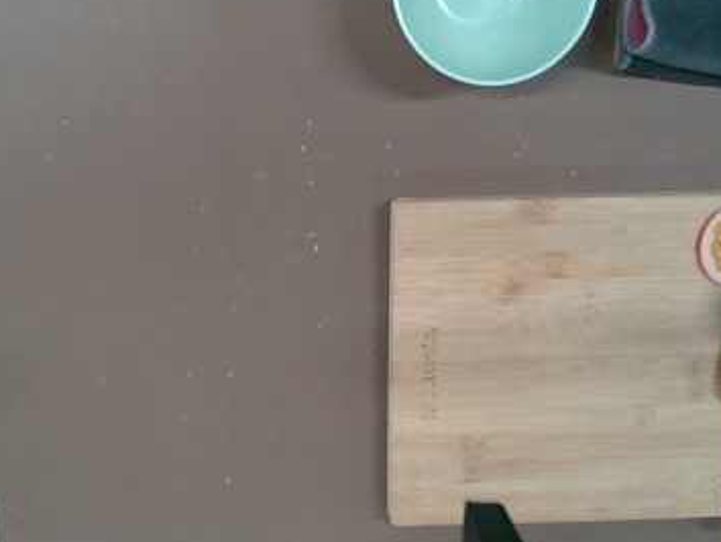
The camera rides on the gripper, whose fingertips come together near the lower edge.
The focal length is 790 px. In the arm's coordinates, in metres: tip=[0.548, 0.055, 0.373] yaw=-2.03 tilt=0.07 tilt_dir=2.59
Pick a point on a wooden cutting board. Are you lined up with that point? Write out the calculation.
Wooden cutting board: at (559, 322)
Where the gripper would land: (272, 218)
Gap right in the image ≈ 0.192 m
Gap up in the image ≈ -0.071 m
Image right, in the arm's axes = (cos(yaw), sin(yaw)) = (cos(-2.03), sin(-2.03)) = (-0.443, -0.896)
Image up, in the arm's axes = (-sin(yaw), cos(yaw)) = (0.896, -0.443)
Move = gap right · image right + gap up · image up = 0.192 · (-0.443, -0.896) + (-0.071) · (0.896, -0.443) = (-0.149, -0.141) m
Goal = tip + move = (0.548, 0.055) + (-0.149, -0.141) = (0.399, -0.086) m
Distance to move = √((-0.149)² + (-0.141)²) = 0.205 m
Lined up (within 0.02 m)? 0.205 ≥ 0.02, so no
